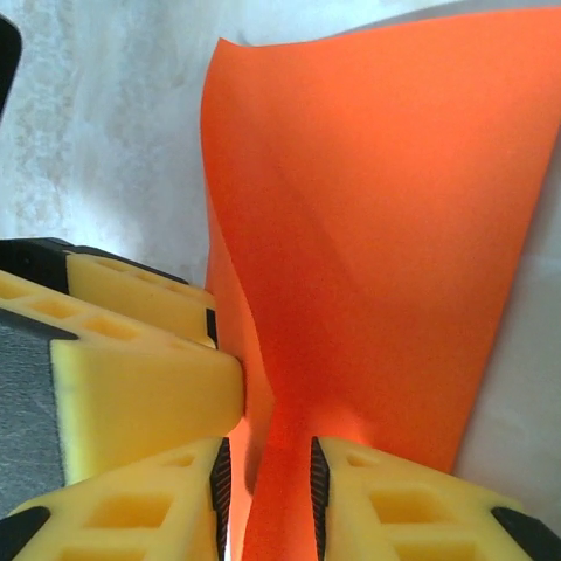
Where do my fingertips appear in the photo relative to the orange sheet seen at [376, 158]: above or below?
below
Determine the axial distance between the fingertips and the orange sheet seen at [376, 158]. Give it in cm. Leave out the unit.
2.8
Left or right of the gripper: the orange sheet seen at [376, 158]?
right
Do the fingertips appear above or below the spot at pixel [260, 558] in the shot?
above
